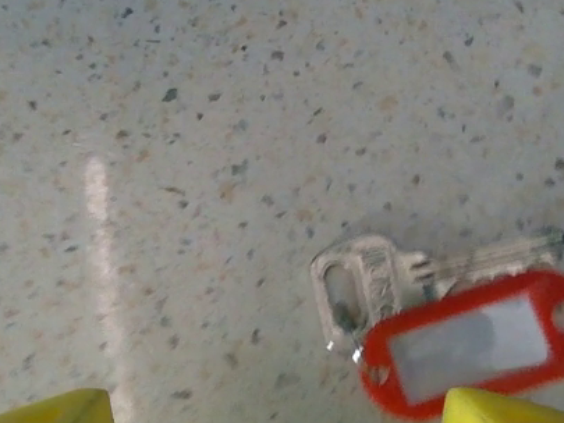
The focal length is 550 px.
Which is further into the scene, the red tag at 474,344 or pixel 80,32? pixel 80,32
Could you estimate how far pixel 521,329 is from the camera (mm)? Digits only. 111
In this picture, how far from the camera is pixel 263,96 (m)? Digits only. 0.133
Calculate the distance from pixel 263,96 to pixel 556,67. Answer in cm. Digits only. 6.6
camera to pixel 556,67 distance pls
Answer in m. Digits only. 0.120
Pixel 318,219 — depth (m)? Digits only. 0.125
